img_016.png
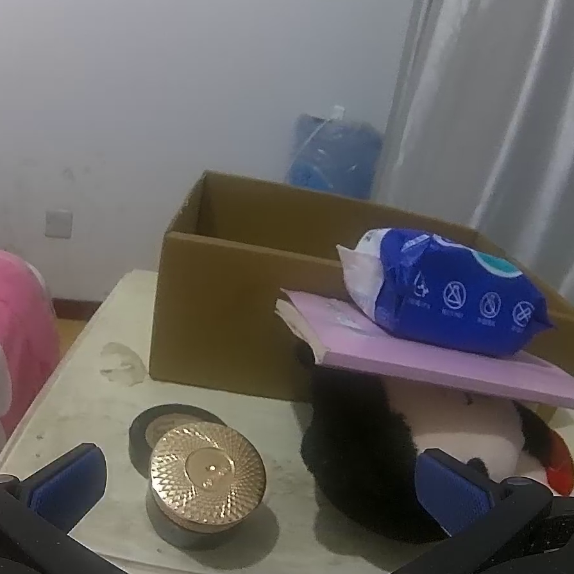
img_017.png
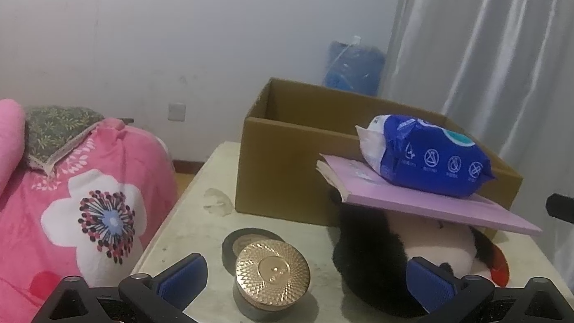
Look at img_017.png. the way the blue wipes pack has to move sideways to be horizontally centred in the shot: left.
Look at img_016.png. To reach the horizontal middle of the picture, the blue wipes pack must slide left.
